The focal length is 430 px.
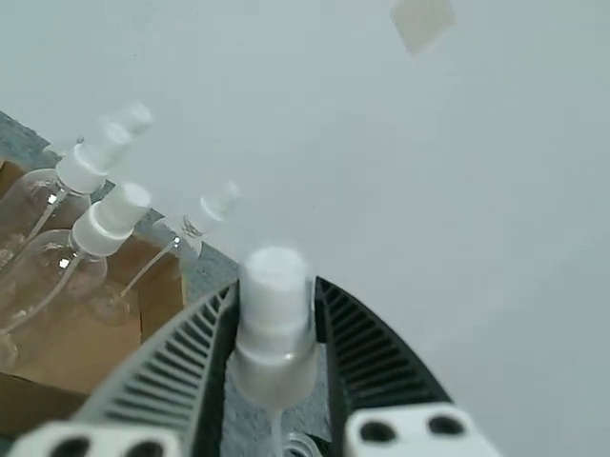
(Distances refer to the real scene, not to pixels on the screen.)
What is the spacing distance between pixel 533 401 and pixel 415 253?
0.999 feet

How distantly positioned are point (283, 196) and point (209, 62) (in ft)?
0.652

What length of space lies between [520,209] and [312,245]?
337 mm

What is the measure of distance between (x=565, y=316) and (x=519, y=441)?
0.715 ft

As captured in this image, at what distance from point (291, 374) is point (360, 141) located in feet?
1.571

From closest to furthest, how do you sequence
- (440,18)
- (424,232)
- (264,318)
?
(264,318) → (440,18) → (424,232)

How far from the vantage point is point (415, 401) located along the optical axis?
0.080 m

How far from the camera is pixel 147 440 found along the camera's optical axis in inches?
2.75

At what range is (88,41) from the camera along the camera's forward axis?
16.81 inches

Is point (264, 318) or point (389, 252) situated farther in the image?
point (389, 252)

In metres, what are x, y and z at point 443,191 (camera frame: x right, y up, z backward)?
(0.208, 0.063, -0.641)

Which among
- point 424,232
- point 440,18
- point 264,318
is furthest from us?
point 424,232

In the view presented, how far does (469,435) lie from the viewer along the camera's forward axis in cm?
7.1

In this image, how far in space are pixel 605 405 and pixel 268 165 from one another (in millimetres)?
608

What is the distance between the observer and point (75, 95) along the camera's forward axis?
455 mm

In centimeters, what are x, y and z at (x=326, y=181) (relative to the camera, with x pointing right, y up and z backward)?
(3.2, 7.4, -59.9)

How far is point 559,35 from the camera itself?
53.0 cm

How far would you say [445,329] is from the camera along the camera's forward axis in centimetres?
83.3

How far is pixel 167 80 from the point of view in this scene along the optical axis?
0.468m

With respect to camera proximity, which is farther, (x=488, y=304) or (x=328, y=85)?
(x=488, y=304)

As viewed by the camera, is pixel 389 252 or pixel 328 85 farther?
pixel 389 252

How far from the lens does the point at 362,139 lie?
0.569 meters

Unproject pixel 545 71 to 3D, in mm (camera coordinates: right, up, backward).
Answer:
(310, 208, -553)
